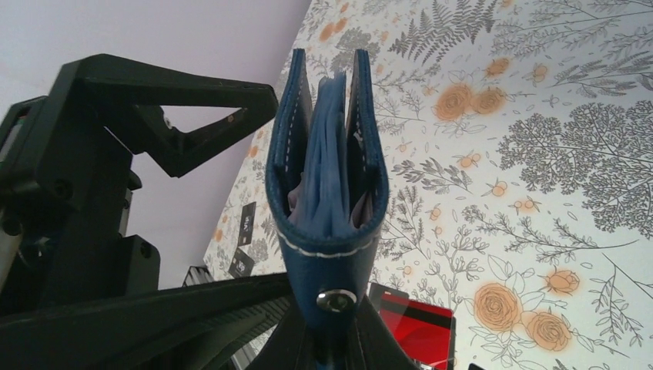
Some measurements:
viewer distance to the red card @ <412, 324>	33.6 centimetres
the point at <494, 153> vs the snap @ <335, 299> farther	the point at <494, 153>
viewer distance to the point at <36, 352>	7.3 centimetres
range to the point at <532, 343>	25.7 centimetres
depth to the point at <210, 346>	10.8 centimetres
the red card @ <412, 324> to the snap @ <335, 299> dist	31.5 centimetres
